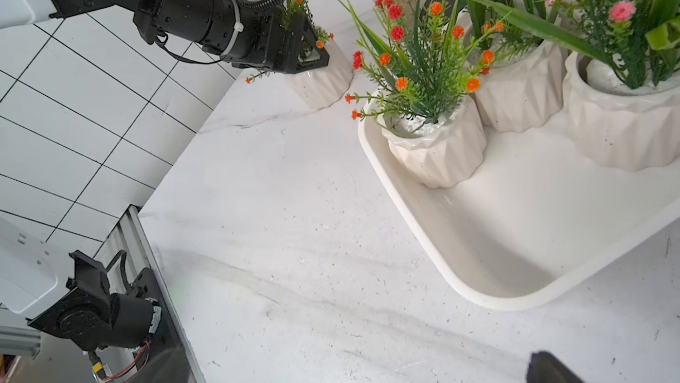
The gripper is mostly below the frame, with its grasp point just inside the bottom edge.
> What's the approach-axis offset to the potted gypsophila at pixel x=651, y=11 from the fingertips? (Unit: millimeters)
Roughly 148 mm ahead of the tips.
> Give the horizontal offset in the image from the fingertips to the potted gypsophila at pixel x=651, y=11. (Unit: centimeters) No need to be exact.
16 cm right, approximately.
